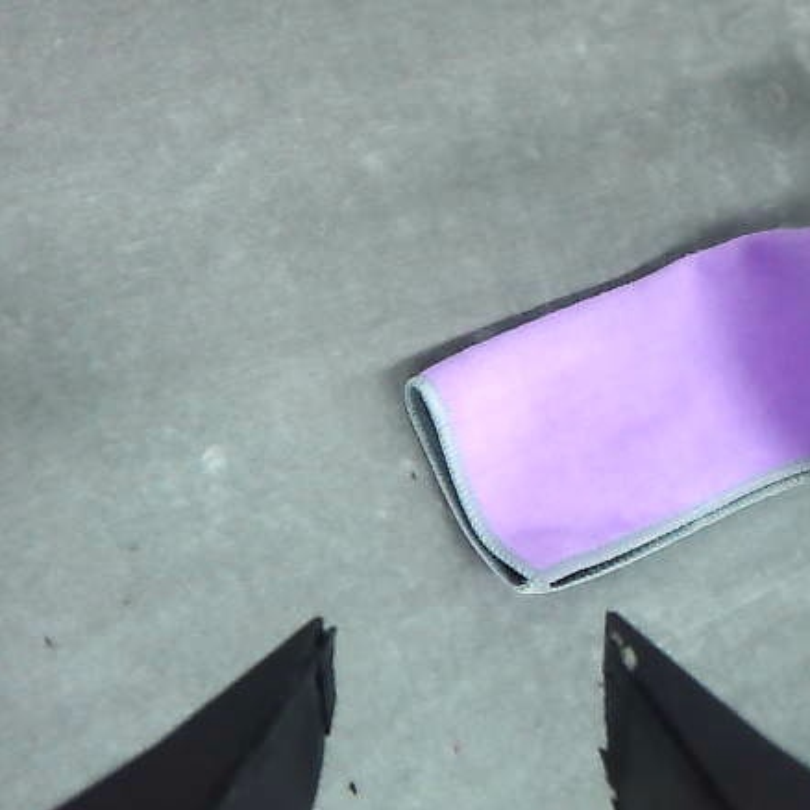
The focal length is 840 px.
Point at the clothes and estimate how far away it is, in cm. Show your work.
Pixel: (664, 409)
Endpoints: (646, 275), (742, 503)
Size in pixels = √((742 - 646)² + (503 - 275)²) = 247 px
Real size ≈ 11.5 cm
Depth = focal length · real size / size in pixels = 840 · 11.5 / 247 = 39.1 cm
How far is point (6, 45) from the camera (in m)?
0.325
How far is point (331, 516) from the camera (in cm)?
34.0
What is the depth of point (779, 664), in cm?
39.5
